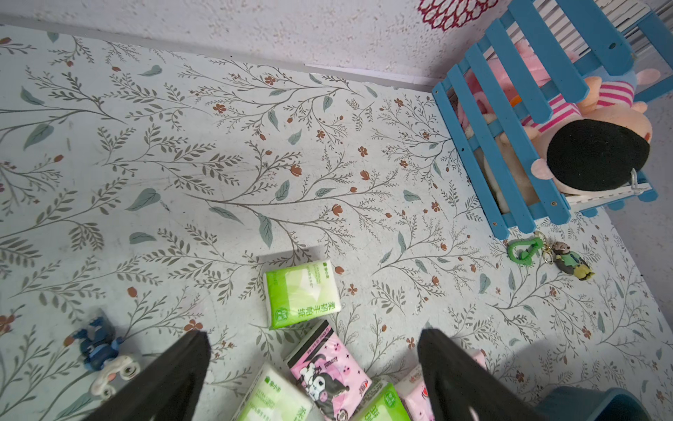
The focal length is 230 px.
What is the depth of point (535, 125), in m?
0.346
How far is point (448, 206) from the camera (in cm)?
38.9
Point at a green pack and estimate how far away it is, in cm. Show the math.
Location: (302, 293)
Edge pixels: (266, 301), (336, 285)
Apparent size = √((336 − 266)² + (301 − 285)²) = 72 px
Physical size ≈ 7.5 cm
Depth = focal length × physical size ÷ apparent size = 230 × 7.5 ÷ 72 = 24.0 cm
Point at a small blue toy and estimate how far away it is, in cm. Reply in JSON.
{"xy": [99, 351], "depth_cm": 18.9}
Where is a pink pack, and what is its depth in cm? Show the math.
Location: (323, 366)
Edge pixels: (306, 391), (352, 357)
Apparent size = √((352 − 306)² + (391 − 357)²) = 57 px
Physical size ≈ 5.3 cm
Depth = focal length × physical size ÷ apparent size = 230 × 5.3 ÷ 57 = 21.4 cm
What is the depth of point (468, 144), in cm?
42.6
